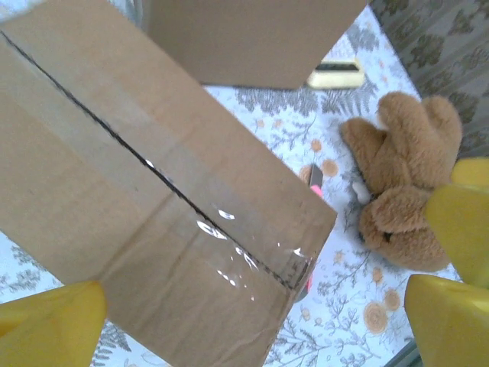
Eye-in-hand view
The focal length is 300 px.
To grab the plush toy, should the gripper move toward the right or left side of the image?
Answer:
right
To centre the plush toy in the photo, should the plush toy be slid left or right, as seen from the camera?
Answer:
left
